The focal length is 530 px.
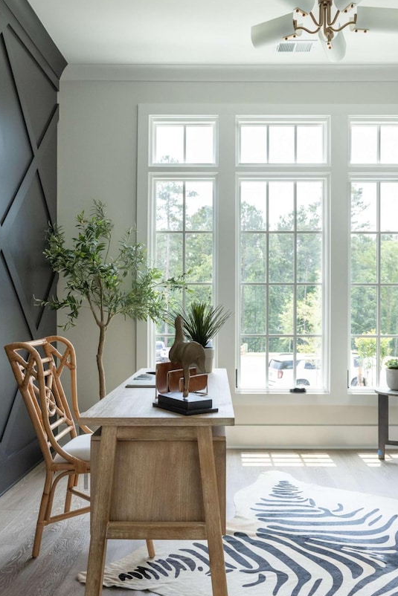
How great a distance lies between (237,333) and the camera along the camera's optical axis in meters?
4.79

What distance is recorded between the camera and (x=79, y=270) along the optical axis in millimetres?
4238

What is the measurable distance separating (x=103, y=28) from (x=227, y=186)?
5.28ft

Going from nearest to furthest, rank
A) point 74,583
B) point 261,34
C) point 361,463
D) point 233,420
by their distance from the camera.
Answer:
point 233,420 → point 74,583 → point 261,34 → point 361,463

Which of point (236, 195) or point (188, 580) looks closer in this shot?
point (188, 580)

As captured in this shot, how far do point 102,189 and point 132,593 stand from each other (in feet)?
11.3

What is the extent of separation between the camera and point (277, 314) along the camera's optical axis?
4842mm

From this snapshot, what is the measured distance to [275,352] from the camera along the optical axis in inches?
191

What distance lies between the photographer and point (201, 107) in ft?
15.8

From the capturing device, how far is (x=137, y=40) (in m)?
4.32

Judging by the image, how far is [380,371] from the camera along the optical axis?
15.9 feet

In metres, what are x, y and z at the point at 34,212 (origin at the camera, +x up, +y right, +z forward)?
(0.67, -1.29, 4.16)

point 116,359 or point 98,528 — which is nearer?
point 98,528

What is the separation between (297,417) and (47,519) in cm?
269

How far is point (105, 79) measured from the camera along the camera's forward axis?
15.8 ft

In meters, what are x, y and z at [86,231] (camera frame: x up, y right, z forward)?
(0.53, -0.90, 4.28)

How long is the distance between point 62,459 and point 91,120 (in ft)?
10.8

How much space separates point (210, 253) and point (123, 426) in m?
3.11

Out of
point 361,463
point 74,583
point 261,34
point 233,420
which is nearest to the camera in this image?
point 233,420

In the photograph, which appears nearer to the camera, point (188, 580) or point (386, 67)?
point (188, 580)

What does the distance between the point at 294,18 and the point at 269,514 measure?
347 centimetres

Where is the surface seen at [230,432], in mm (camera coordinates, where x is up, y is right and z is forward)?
(-1187, 274, 4658)

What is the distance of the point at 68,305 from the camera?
431 cm
